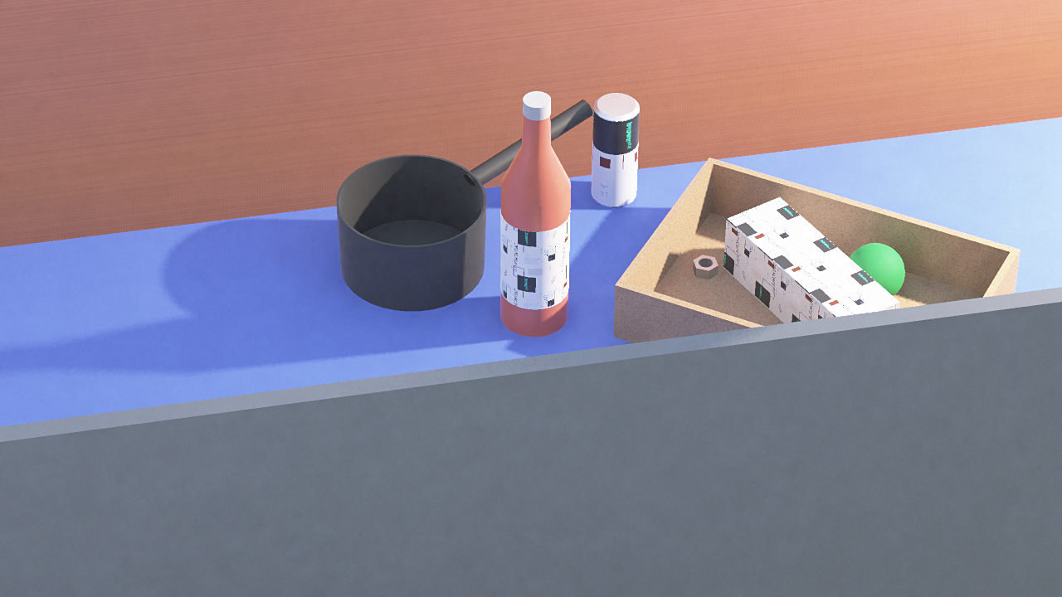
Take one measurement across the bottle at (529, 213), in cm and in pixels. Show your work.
Actual size ≈ 7.4 cm
Opposite edges: (501, 213), (569, 214)
Size in the image = √((569 - 501)² + (214 - 213)²) = 68 px
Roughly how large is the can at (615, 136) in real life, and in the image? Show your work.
Actual size ≈ 14.0 cm
Opposite edges: (613, 207), (617, 93)
Size in the image = √((617 - 613)² + (207 - 93)²) = 114 px
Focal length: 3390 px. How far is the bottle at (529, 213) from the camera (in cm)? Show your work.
Distance = focal length × actual size / size in the image = 3390 × 7.4 / 68 = 368.9 cm
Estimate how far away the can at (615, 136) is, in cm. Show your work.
Distance = focal length × actual size / size in the image = 3390 × 14.0 / 114 = 416.3 cm
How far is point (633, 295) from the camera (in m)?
3.740
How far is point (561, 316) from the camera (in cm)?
379.0
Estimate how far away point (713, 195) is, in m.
3.943
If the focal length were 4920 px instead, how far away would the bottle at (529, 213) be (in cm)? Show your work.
Distance = focal length × actual size / size in the image = 4920 × 7.4 / 68 = 535.4 cm
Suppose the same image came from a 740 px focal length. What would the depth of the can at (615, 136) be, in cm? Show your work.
Distance = focal length × actual size / size in the image = 740 × 14.0 / 114 = 90.9 cm
